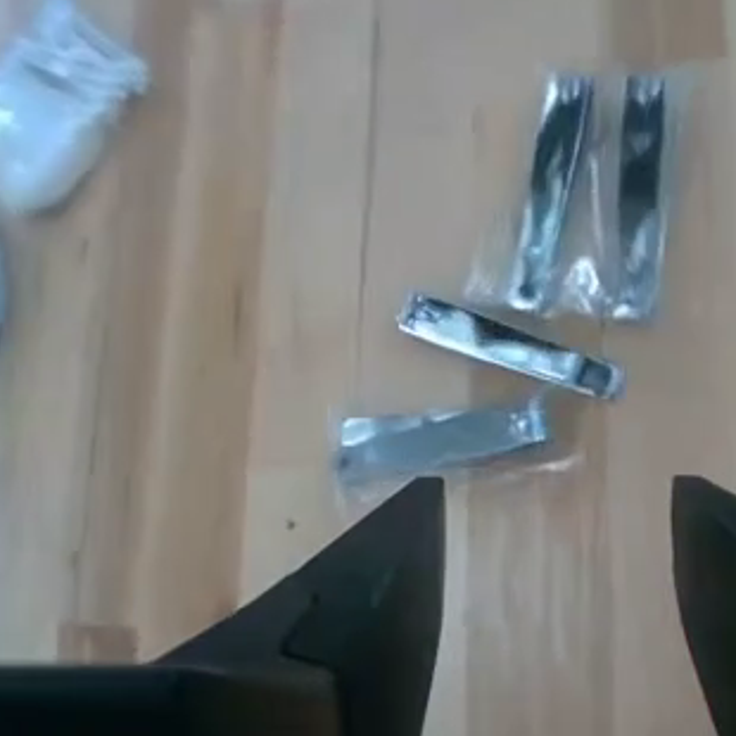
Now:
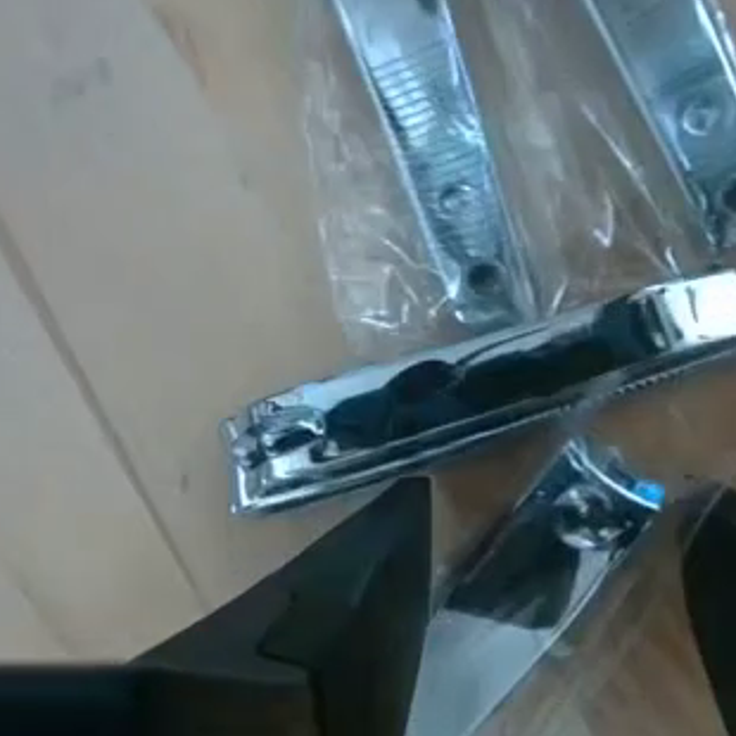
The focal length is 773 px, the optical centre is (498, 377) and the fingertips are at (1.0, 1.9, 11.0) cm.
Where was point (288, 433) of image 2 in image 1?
[427, 316]
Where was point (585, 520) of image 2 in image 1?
[521, 431]
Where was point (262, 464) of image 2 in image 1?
[411, 319]
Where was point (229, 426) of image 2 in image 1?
[409, 293]
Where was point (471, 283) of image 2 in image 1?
[520, 290]
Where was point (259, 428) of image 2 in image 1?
[418, 305]
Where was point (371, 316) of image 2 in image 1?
[477, 288]
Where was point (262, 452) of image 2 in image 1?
[413, 315]
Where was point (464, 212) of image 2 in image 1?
[534, 260]
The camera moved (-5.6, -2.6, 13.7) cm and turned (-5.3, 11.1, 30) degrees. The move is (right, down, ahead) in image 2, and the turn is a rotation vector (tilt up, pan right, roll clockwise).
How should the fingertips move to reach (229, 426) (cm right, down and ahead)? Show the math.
Same point in image 1: (409, 293)
Lens distortion: small
With the camera's turn undone = (409, 293) rotated by (5.3, -11.1, -30) degrees = (205, 317)
Shift in y = 317 - 426 = -109 px
Pixels from centre = 317 - 377 = -60 px
Depth = (focal length × move down - pixels from centre × move ahead) / shift = (773 × (-2.6) - (-60) × 13.7) / (-109) = (-2009.8 - (-822)) / (-109) = -1187.8 / (-109) = 10.9 cm
Right of the camera = (x - centre x) × depth / focal length = (229 - 498) × 10.9 / 773 = -3.8 cm
Down from the camera = (y - centre y) × depth / focal length = (426 - 377) × 10.9 / 773 = 0.7 cm
Offset = (right, down, depth) - fingertips = (-3.8, 0.7, 10.9) - (1.0, 1.9, 11.0) = (-4.8, -1.2, -0.1) cm
Between the fingers? maybe
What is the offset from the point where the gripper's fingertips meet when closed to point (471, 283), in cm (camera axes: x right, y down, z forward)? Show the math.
Same point in image 1: (520, 290)
Lens distortion: small
With the camera's turn undone = (520, 290) rotated by (5.3, -11.1, -30) degrees = (308, 257)
Shift in x = 308 - 471 = -163 px
Pixels from centre = 308 - 498 = -190 px
Depth = (focal length × move right - pixels from centre × move ahead) / shift = (773 × (-5.6) - (-190) × 13.7) / (-163) = (-4328.8 - (-2603)) / (-163) = -1725.8 / (-163) = 10.6 cm
Right of the camera = (x - centre x) × depth / focal length = (471 - 498) × 10.6 / 773 = -0.4 cm
Down from the camera = (y - centre y) × depth / focal length = (283 - 377) × 10.6 / 773 = -1.3 cm
Offset = (right, down, depth) - fingertips = (-0.4, -1.3, 10.6) - (1.0, 1.9, 11.0) = (-1.4, -3.2, -0.4) cm
Between the fingers? no
